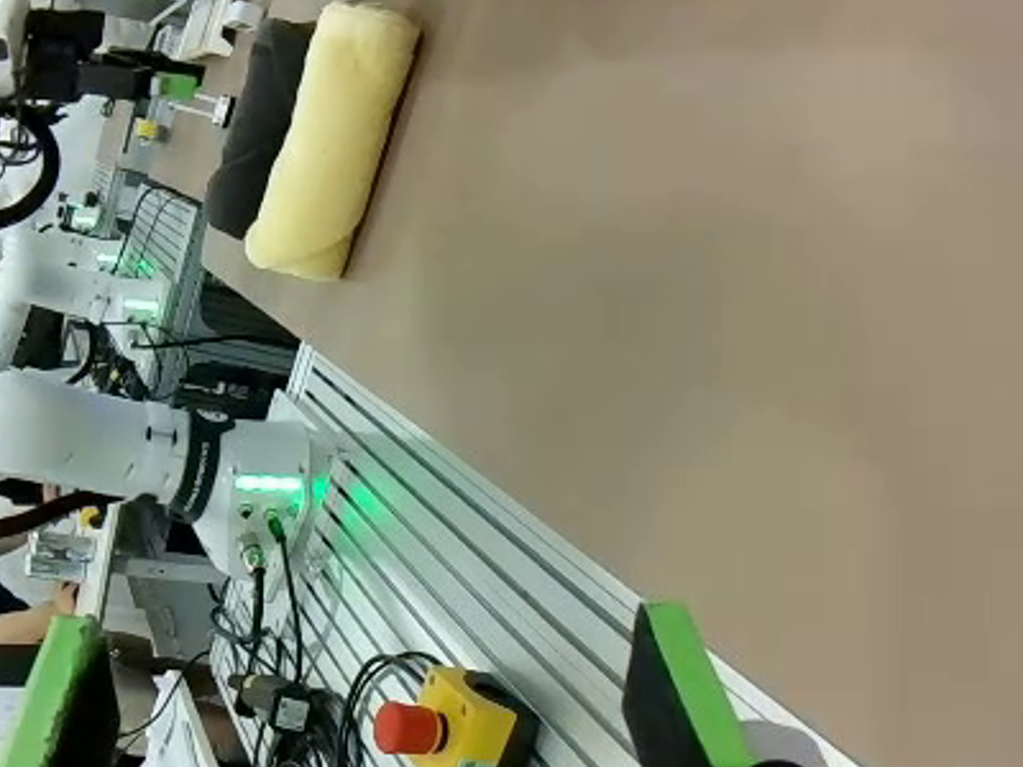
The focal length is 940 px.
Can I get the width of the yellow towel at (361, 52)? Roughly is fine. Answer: 7 centimeters.
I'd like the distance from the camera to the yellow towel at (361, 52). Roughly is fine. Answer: 64 centimeters.
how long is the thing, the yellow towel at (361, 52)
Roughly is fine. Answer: 21 centimeters.
